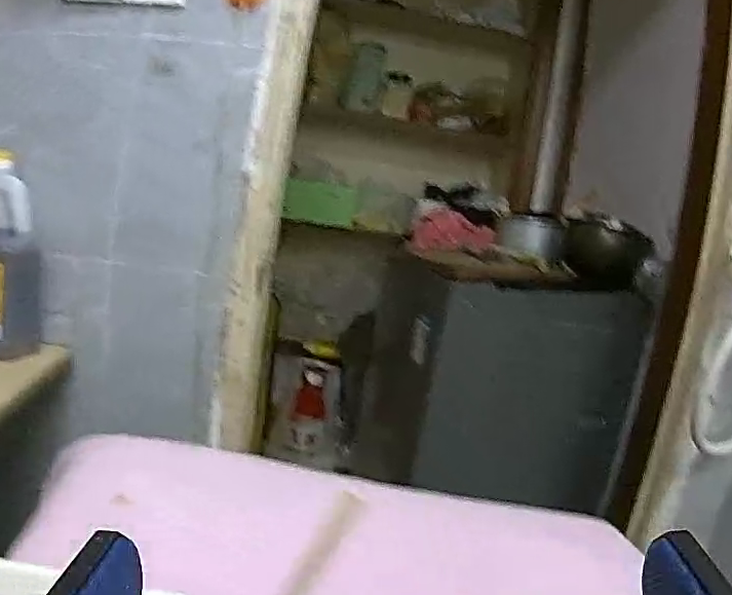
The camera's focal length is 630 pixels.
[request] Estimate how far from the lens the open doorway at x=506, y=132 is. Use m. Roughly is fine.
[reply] 2.1 meters.
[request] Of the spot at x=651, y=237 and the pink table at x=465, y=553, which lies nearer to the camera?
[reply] The pink table at x=465, y=553.
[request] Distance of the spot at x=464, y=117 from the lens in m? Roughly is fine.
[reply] 2.1 meters.
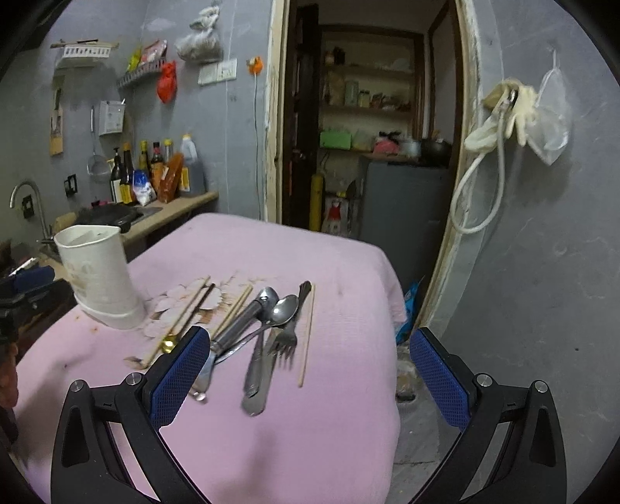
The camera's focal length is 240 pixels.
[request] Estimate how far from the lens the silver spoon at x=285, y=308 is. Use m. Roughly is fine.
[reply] 0.3 meters.
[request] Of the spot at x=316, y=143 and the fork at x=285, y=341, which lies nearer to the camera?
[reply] The fork at x=285, y=341.
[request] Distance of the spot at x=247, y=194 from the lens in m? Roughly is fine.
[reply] 0.9 meters.
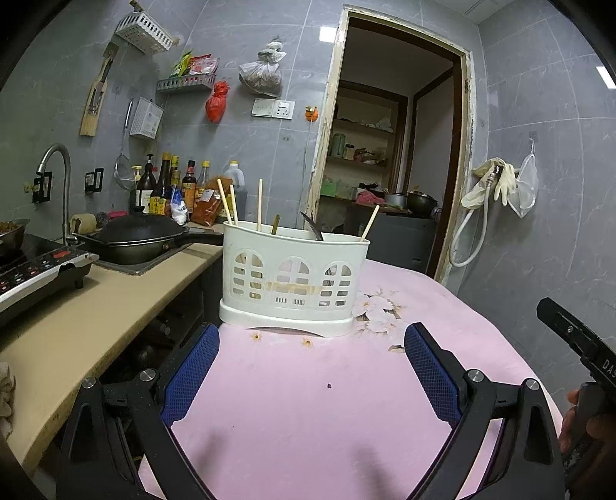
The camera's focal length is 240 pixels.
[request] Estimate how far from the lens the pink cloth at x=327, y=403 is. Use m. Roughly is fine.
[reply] 0.2 meters.
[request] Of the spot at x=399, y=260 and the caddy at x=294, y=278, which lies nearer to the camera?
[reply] The caddy at x=294, y=278.
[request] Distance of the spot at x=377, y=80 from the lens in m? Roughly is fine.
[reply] 1.8 meters.
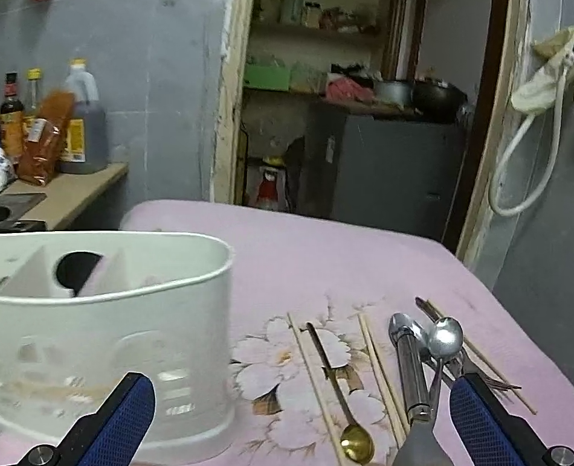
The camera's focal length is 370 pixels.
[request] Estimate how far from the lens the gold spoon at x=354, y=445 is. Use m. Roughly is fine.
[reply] 0.2 meters.
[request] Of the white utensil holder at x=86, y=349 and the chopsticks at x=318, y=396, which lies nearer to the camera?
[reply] The white utensil holder.
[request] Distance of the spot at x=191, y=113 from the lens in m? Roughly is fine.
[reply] 0.8 meters.
